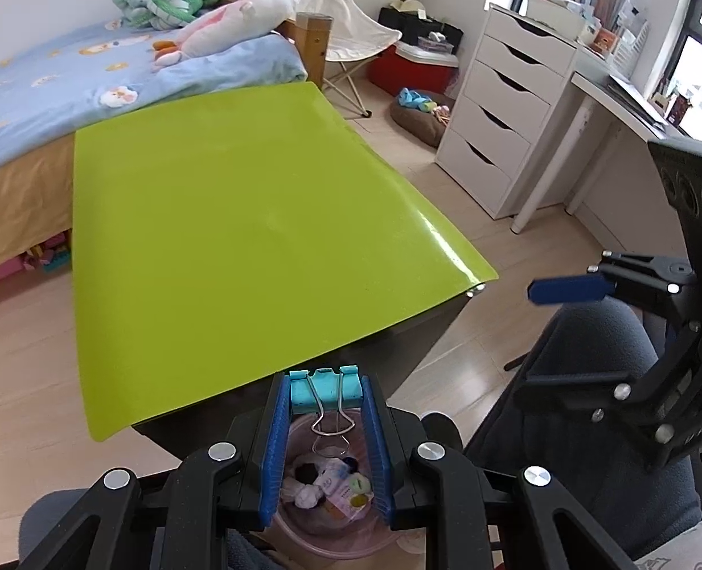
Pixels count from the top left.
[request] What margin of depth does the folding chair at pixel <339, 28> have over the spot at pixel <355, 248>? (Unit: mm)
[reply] 888 mm
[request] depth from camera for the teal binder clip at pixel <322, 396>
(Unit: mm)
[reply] 114 mm
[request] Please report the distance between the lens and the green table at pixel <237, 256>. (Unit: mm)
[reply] 349 mm
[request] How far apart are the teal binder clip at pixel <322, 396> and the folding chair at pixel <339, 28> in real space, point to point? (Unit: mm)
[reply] 1671 mm
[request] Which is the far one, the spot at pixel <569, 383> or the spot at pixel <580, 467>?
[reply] the spot at pixel <580, 467>
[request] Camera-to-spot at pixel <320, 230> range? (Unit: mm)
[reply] 396 mm
